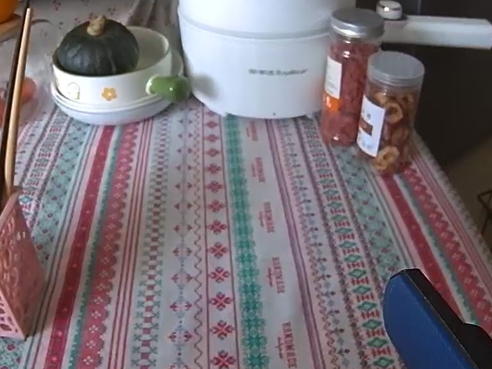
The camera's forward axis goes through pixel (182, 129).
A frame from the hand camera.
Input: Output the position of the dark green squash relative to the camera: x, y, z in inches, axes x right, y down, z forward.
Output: (-4.1, -4.0, 22.2)
